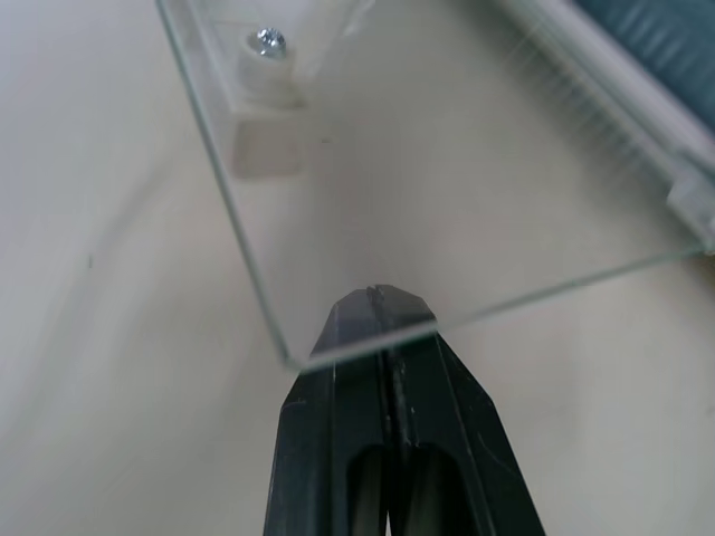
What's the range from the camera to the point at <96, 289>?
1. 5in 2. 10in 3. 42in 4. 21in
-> 1. 5in
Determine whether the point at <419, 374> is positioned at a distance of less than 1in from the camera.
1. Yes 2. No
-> 2. No
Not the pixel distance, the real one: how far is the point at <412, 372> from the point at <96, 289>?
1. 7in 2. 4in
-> 2. 4in
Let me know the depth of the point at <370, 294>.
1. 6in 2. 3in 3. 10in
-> 2. 3in
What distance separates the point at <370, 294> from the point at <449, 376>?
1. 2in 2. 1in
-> 2. 1in
